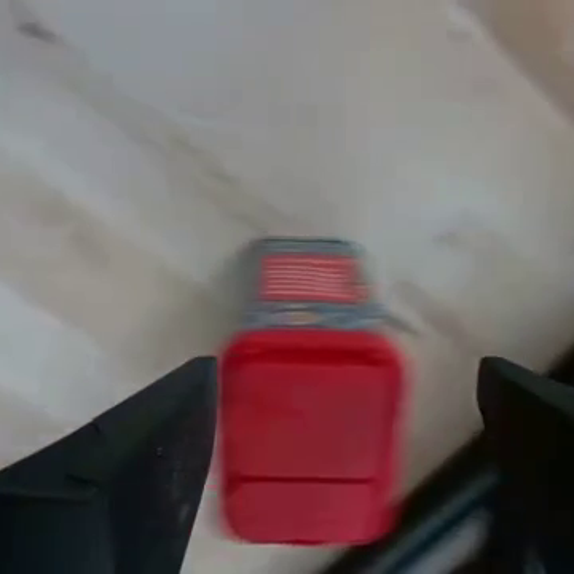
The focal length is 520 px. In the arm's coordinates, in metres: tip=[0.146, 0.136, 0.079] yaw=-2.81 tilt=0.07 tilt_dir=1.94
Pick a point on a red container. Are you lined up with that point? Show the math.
Red container: pixel (310, 431)
Spot straight below the gripper: (346, 328)
Error right in the image: about -0.009 m
Error up in the image: about -0.026 m
Image right, in the arm's axes = (cos(yaw), sin(yaw)) = (cos(-2.81), sin(-2.81)) = (-0.946, -0.326)
Image up, in the arm's axes = (-sin(yaw), cos(yaw)) = (0.326, -0.946)
Move = error right * image right + error up * image up = -0.009 * (-0.946, -0.326) + (-0.026) * (0.326, -0.946) = (0.000, 0.028) m
New position = tip + move = (0.146, 0.136) + (0.000, 0.028) = (0.146, 0.164) m
Distance to move = sqrt(0.000^2 + 0.028^2) = 0.028 m
Lined up (within 0.02 m)? 0.028 >= 0.02, so no
